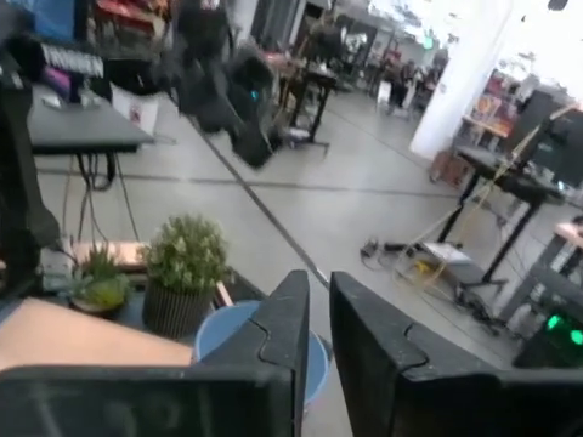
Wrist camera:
Straight-line distance, pixel (465, 75) to pixel (91, 289), in m? -> 4.64m
Please report the distance between the lens and pixel (306, 208). (in m) -> 3.44m
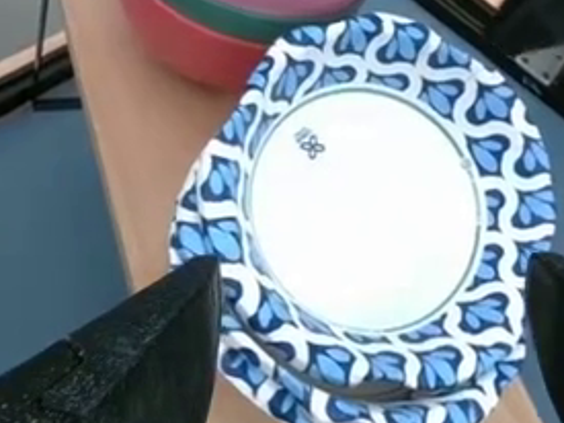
Straight-line distance, pixel (130, 101) to pixel (81, 116), in m? -> 0.18m
Please report the distance between the lens and pixel (81, 116). (in m) -> 0.54m
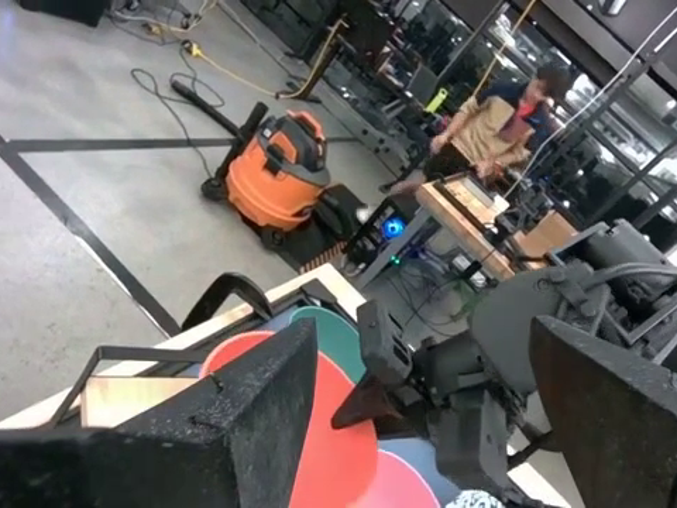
Straight-line distance, pixel (488, 212) to pixel (382, 154), in m? -> 2.58m
Please report the distance between the lens and pixel (61, 302). (in m) -> 1.44m
